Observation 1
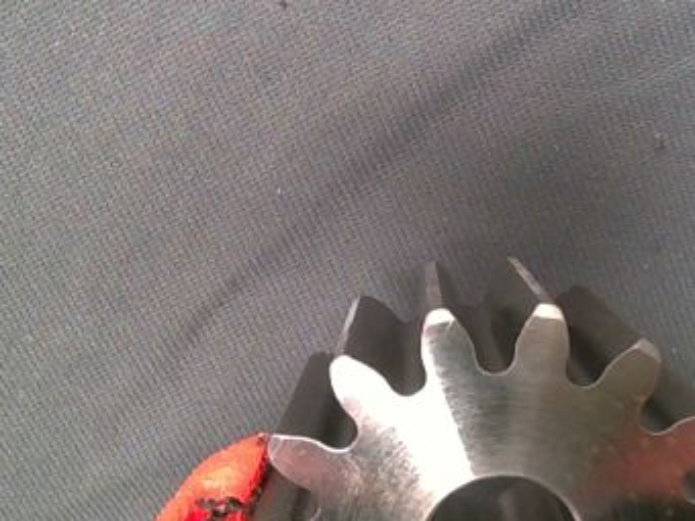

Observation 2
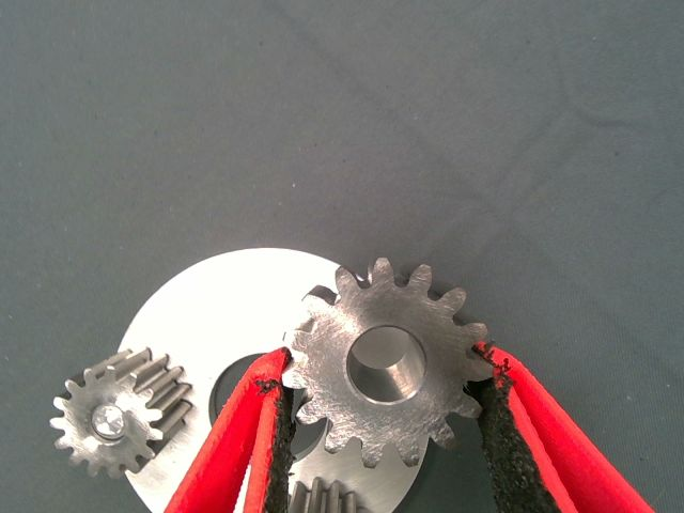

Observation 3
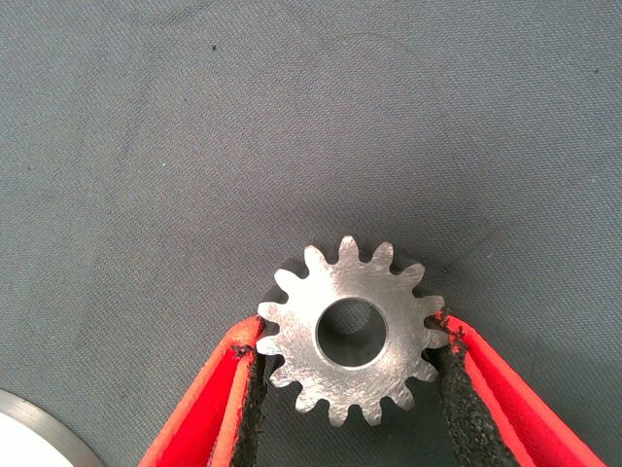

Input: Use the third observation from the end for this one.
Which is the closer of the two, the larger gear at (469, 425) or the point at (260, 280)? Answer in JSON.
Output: {"estimate": "larger gear at (469, 425)"}
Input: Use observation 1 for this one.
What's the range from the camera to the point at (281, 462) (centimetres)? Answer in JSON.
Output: {"estimate_cm": 7.6}
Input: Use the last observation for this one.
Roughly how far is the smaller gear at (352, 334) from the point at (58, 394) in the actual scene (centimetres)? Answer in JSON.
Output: {"estimate_cm": 8.8}
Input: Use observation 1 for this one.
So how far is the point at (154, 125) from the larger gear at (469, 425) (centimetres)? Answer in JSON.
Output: {"estimate_cm": 7.5}
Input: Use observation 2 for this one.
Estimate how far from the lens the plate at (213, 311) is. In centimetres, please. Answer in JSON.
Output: {"estimate_cm": 17.1}
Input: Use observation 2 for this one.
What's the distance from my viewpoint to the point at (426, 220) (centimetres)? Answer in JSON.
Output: {"estimate_cm": 17.7}
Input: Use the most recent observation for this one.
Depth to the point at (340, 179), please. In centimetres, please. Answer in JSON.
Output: {"estimate_cm": 10.6}
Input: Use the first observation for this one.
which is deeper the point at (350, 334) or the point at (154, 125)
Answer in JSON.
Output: {"estimate": "point at (154, 125)"}
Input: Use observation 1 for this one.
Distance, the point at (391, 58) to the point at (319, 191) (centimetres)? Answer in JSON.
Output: {"estimate_cm": 2.3}
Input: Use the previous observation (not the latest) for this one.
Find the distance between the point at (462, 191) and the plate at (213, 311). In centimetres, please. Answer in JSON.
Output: {"estimate_cm": 11.7}
